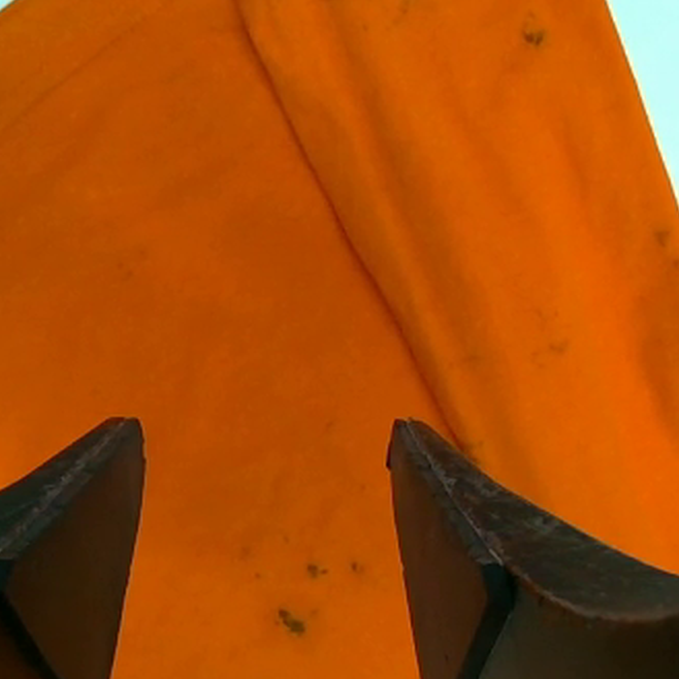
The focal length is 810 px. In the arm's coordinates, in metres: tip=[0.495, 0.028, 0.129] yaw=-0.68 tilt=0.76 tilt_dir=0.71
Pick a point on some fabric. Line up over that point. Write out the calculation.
Fabric: at (298, 174)
Spot straight below the gripper: (220, 349)
Gap right in the picture ≈ 0.024 m
Gap up in the picture ≈ 0.053 m
Picture right, in the arm's axes = (cos(yaw), sin(yaw)) = (cos(-0.68), sin(-0.68)) = (0.778, -0.629)
Picture up, in the arm's axes = (-sin(yaw), cos(yaw)) = (0.629, 0.778)
Move = gap right × picture right + gap up × picture up = 0.024 × (0.778, -0.629) + 0.053 × (0.629, 0.778) = (0.052, 0.026) m
New position = tip + move = (0.495, 0.028) + (0.052, 0.026) = (0.547, 0.054) m
Distance to move = √(0.052² + 0.026²) = 0.058 m
Lined up before the move (within 0.02 m)? 0.058 ≥ 0.02, so no
